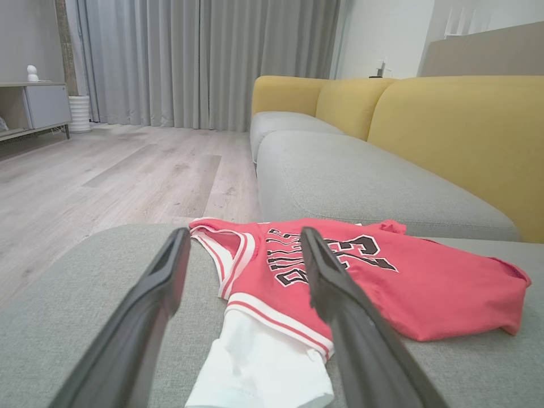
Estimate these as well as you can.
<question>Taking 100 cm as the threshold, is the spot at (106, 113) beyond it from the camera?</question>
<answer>yes</answer>
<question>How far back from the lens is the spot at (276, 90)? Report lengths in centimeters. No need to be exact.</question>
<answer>270 cm</answer>
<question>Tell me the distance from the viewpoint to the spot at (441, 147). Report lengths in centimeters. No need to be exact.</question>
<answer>104 cm</answer>
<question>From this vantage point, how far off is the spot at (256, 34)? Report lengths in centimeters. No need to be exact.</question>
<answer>325 cm</answer>
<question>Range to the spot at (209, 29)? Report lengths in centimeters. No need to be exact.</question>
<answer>315 cm</answer>
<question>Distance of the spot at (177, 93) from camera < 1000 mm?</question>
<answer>no</answer>
